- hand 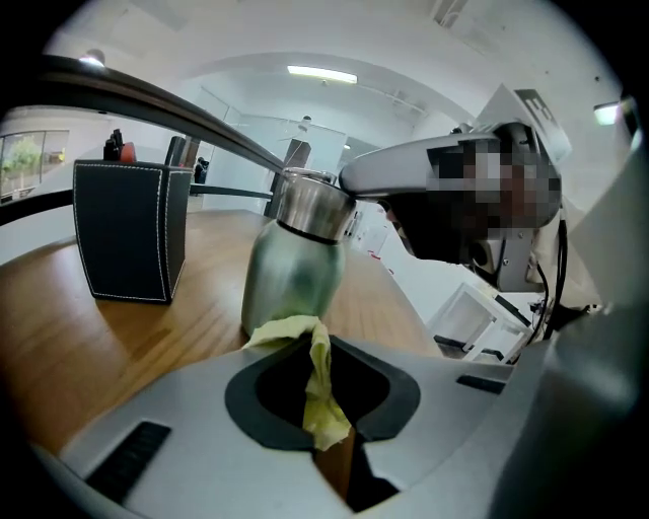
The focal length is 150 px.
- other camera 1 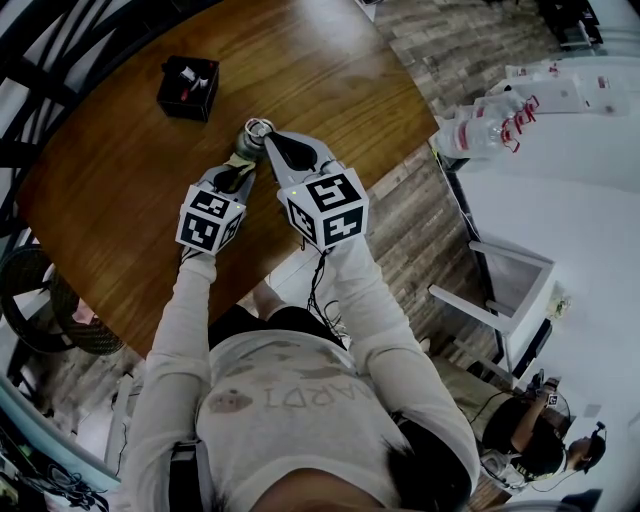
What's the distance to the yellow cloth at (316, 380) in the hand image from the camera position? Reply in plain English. Close to 2.7 inches.
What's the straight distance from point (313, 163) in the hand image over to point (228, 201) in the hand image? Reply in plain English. Somewhere around 81.6 inches.
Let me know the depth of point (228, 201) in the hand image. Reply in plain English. It's roughly 119.6 inches from the lens.
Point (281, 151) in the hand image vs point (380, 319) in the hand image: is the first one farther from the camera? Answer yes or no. yes
